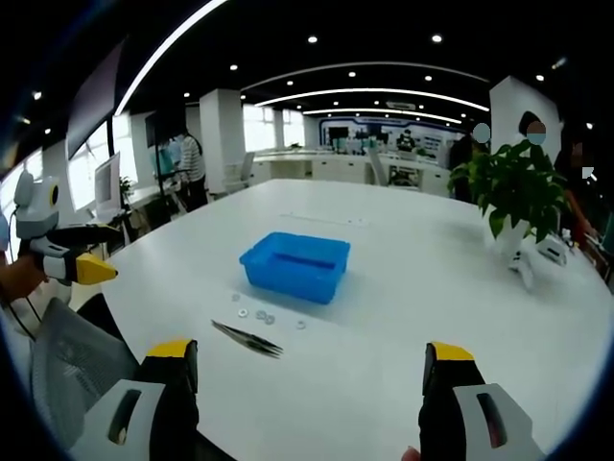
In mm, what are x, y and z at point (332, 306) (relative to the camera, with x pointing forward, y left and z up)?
(304, -35, -95)

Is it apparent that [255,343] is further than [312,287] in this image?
No

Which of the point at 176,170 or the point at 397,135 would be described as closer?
the point at 176,170

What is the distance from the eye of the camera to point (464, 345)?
0.663 ft

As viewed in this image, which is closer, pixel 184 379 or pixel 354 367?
pixel 184 379

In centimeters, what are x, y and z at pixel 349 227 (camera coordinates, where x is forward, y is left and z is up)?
(56.3, -11.3, 5.1)

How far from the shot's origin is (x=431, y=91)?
2811 millimetres

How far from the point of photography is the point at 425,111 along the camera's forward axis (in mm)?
3767

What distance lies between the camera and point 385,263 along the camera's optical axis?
0.40m

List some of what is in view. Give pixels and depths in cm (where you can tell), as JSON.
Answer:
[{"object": "leafy green potted plant", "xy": [514, 187]}, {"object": "blue rectangular plastic container", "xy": [287, 279], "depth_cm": 31.2}]

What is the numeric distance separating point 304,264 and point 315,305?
0.370 feet

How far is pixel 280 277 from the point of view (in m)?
0.32

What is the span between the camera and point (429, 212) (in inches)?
26.17

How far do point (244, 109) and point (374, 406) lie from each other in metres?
5.95

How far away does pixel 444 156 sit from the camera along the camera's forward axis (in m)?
2.31

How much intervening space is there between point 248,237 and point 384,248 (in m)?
0.35

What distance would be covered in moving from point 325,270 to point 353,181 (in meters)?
2.49

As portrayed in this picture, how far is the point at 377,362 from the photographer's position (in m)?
0.21
